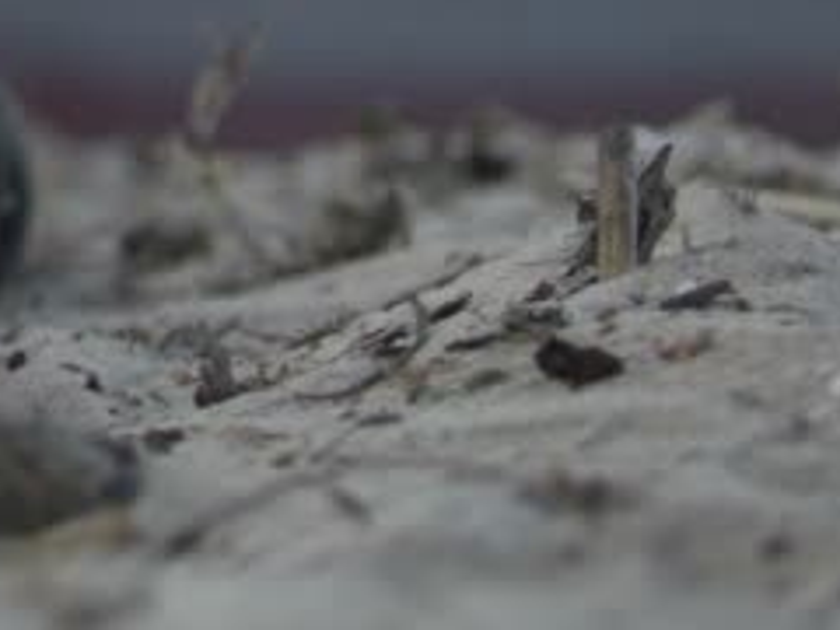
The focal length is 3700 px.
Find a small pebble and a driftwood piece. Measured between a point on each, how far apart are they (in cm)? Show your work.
Small pebble: pixel (22, 474), depth ≈ 58.7 cm
Driftwood piece: pixel (617, 204), depth ≈ 67.9 cm
Gap in the image plane ≈ 11.7 cm
Depth gap = 67.9 - 58.7 = 9.2 cm
Total distance = √(gap in the image plane² + depth gap²) = √(11.7² + 9.2²) = 14.9 cm
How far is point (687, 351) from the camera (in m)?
0.63
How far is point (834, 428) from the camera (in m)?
0.59
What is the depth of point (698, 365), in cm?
62.2
